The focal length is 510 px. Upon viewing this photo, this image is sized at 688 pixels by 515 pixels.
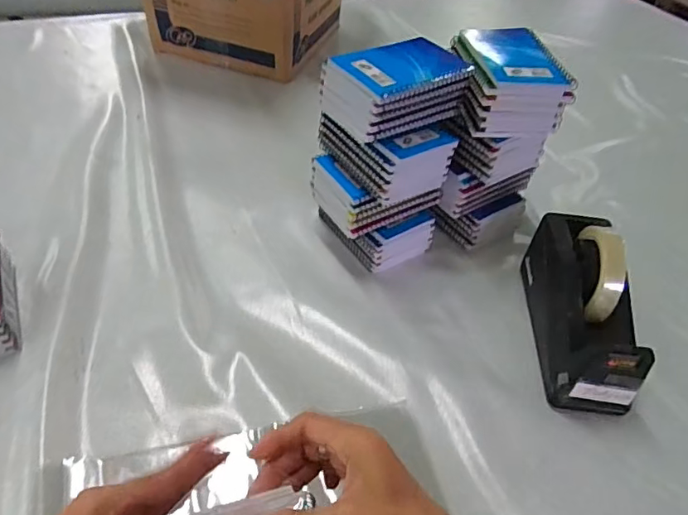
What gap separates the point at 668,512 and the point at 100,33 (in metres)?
1.186

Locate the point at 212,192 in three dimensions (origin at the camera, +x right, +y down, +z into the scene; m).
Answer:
(-0.182, -0.090, 0.712)

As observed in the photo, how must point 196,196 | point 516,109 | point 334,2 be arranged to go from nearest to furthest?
point 516,109 < point 196,196 < point 334,2

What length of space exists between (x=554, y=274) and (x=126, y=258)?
1.546 ft

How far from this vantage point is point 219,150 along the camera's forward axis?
0.803 meters

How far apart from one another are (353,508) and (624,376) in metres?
0.319

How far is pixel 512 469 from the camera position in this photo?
464mm

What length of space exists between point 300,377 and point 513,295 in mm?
280

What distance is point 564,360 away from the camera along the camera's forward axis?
1.625 feet

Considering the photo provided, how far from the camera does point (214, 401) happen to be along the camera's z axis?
487 millimetres

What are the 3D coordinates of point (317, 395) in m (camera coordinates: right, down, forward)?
(-0.026, 0.134, 0.500)

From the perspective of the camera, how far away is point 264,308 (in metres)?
0.562

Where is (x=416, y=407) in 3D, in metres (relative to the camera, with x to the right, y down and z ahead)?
(0.069, 0.143, 0.487)

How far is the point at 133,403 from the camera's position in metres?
0.473

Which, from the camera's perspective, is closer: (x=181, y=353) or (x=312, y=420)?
(x=312, y=420)

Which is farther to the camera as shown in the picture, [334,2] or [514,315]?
[334,2]

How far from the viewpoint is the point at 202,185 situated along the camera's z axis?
2.378 ft

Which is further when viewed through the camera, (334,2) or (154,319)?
(334,2)

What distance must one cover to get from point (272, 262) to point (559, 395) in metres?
0.344

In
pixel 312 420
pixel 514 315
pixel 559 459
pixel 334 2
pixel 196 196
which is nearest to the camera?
pixel 312 420

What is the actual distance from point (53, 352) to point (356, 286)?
32.1 centimetres

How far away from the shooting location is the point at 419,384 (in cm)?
49.9

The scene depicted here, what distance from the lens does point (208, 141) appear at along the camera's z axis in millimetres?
819
